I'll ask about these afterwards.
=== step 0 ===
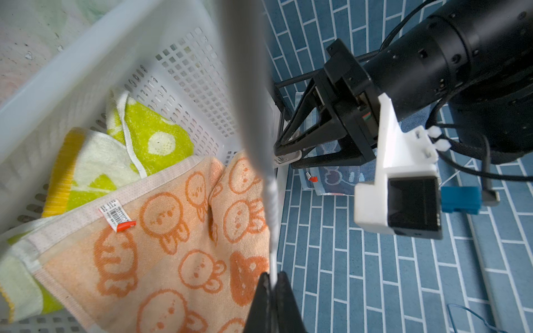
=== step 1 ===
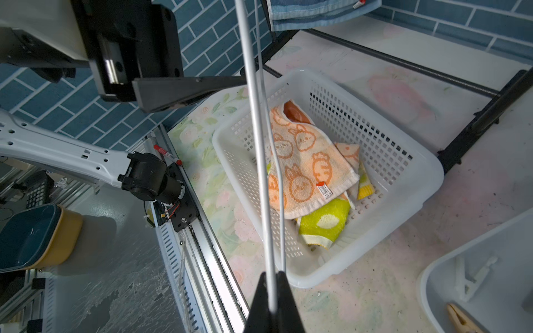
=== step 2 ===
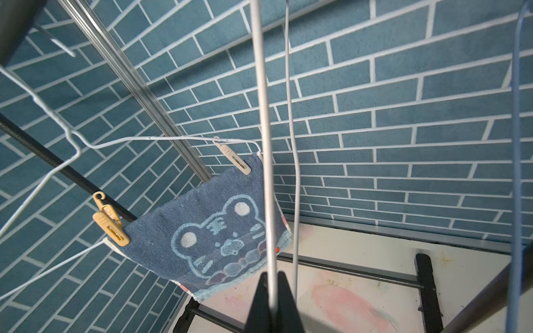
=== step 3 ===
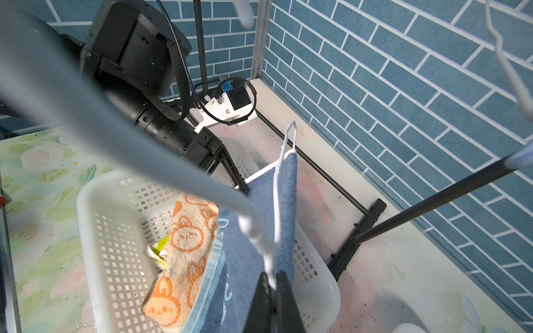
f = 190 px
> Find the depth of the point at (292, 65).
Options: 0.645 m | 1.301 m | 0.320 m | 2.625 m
0.645 m
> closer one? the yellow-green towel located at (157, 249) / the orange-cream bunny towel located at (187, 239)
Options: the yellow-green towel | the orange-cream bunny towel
the orange-cream bunny towel
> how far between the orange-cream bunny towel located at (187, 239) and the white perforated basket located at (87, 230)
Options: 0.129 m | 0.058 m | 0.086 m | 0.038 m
0.129 m
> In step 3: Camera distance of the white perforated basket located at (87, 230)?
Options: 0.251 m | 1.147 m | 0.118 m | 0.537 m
0.251 m
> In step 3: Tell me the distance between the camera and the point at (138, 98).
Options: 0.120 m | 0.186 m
0.186 m
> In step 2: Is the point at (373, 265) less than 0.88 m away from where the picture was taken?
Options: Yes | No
Yes
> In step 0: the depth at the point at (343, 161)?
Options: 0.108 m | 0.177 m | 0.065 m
0.177 m
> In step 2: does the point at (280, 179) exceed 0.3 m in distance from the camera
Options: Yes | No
Yes
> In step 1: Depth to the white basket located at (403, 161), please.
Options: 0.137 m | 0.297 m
0.297 m
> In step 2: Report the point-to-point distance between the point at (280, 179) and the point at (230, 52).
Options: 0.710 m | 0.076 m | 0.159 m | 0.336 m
0.336 m
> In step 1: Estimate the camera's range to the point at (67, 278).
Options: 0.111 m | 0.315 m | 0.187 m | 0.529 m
0.529 m
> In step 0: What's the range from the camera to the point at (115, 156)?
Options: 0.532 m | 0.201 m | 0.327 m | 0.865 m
0.201 m
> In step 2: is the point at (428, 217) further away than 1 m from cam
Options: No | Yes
No
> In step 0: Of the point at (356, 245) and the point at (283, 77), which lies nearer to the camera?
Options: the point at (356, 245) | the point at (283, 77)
the point at (356, 245)
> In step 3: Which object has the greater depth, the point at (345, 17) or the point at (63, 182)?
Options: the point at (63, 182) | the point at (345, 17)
the point at (345, 17)
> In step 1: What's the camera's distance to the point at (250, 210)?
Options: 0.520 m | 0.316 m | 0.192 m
0.316 m
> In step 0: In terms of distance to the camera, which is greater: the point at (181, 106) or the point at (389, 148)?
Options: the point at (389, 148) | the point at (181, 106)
the point at (181, 106)
